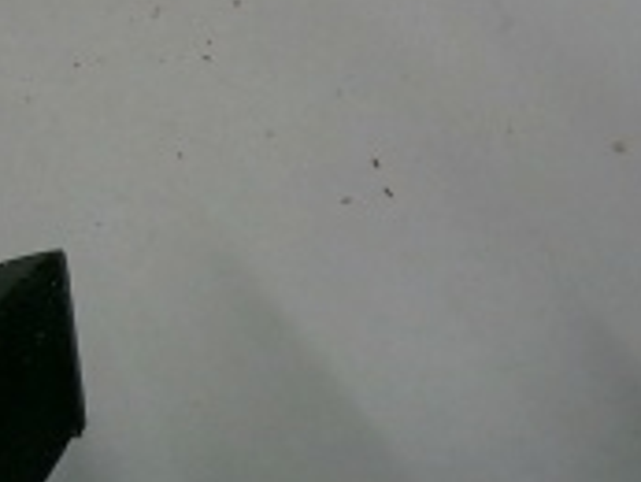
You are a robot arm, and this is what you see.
depth to the white tabletop at (376, 150): 5.6 inches
point (175, 187) depth: 5.4 inches
point (427, 12) compared to point (246, 257), nearer: point (246, 257)
the white tabletop at (376, 150)–point (87, 350) distance: 2.3 inches
point (524, 313) distance from lens: 5.0 inches
point (424, 38) camera depth: 6.0 inches
depth reading for point (235, 12): 6.1 inches
